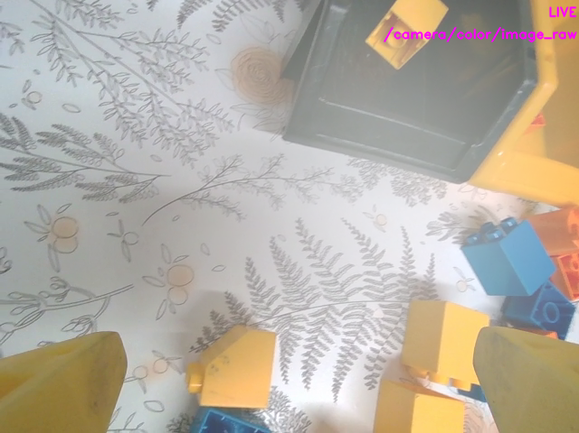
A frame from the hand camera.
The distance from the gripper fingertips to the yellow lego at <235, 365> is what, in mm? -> 66 mm
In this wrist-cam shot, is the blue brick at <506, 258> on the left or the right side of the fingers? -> Right
